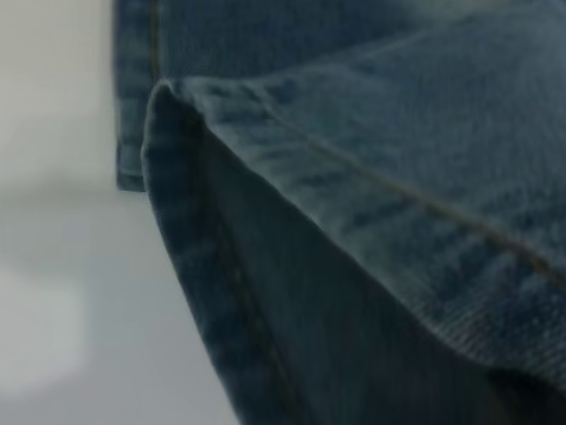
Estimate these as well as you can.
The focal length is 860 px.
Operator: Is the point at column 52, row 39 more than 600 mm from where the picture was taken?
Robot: No
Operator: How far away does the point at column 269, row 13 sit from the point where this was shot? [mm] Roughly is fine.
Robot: 292 mm
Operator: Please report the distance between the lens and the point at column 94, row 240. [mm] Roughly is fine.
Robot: 284 mm
